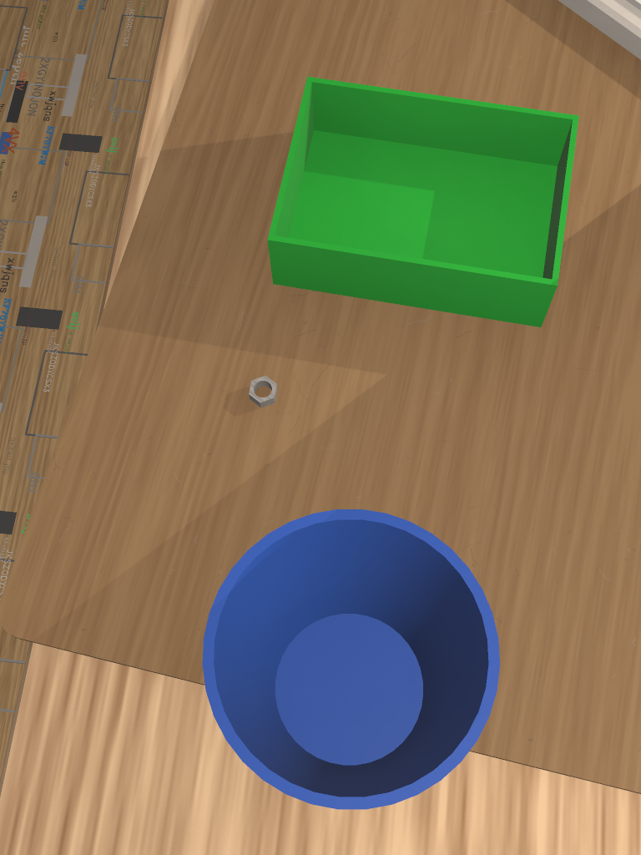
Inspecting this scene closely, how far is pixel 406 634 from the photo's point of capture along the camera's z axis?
1.128 ft

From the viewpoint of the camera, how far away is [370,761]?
33.4cm

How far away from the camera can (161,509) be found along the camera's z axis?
0.371m

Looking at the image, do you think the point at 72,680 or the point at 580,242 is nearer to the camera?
the point at 72,680

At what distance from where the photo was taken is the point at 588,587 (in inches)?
14.07

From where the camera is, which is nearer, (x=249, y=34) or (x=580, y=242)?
(x=580, y=242)

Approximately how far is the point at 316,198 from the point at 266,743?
219mm

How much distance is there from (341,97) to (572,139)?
0.090m

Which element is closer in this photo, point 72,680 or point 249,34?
point 72,680

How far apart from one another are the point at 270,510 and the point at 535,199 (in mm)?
165

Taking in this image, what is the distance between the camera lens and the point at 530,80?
0.436 metres

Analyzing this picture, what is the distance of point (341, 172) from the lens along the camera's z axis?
0.418 metres

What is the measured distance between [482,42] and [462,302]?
13.3cm

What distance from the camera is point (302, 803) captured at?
337mm

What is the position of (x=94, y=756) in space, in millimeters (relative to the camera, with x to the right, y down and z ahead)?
(-75, 109, 343)

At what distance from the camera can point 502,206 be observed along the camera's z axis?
411mm

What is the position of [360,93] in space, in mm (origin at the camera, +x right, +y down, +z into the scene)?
(15, -129, 399)
